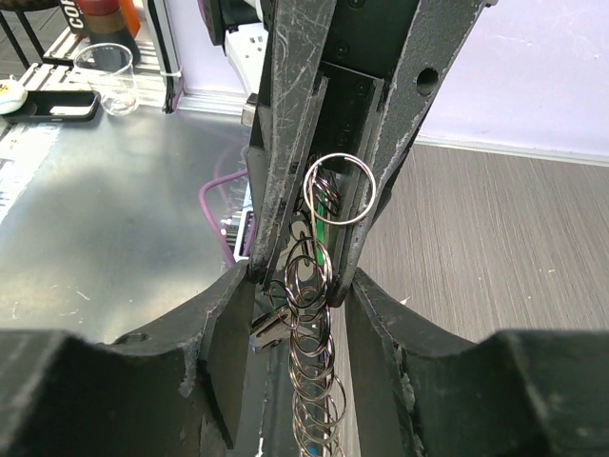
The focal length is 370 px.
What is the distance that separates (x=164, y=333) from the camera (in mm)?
77

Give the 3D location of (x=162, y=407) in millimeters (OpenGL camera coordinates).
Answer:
(-22, -27, -57)

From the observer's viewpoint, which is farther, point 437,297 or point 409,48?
point 437,297

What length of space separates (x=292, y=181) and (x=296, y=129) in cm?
1.7

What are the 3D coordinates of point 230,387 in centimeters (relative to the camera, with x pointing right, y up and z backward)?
(-1.9, -4.0, -9.4)

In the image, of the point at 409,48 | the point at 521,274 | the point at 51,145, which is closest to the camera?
the point at 409,48

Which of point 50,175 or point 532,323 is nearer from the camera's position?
point 532,323

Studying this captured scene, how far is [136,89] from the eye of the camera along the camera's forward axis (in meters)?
0.66

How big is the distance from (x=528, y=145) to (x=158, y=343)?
857mm

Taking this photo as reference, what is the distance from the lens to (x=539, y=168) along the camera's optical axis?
2.241ft

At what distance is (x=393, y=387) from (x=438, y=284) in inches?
19.83

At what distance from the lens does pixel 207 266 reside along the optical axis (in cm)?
51.6

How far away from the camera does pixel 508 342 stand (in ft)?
0.11

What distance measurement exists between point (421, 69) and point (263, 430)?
40.7 cm

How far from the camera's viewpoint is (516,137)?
29.74 inches

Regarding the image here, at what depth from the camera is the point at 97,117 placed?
2.162 ft

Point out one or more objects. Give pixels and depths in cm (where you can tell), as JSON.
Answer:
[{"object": "green key", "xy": [321, 228], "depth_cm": 12.4}, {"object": "larger ring", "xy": [341, 190]}]

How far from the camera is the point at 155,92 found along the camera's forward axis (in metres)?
0.70
